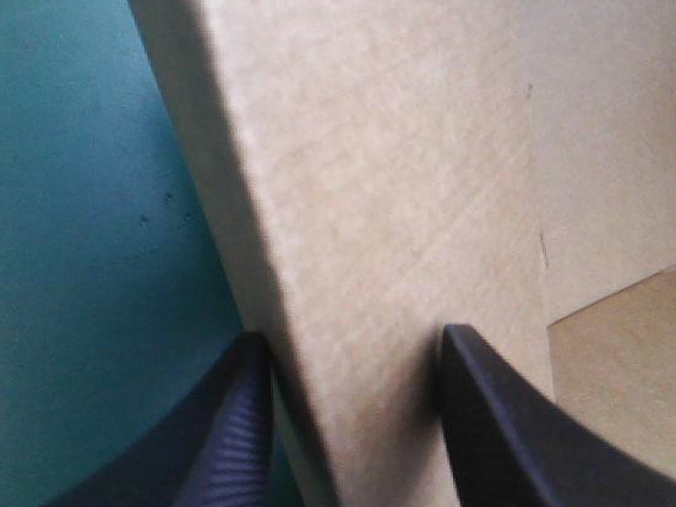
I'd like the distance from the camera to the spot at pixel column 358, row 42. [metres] 0.104 m.
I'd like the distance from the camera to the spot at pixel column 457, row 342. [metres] 0.107 m.
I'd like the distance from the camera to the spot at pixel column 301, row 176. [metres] 0.096 m.
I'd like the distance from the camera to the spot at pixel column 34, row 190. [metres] 0.234 m.
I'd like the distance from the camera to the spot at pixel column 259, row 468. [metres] 0.106 m.
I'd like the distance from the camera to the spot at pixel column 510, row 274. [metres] 0.164 m.
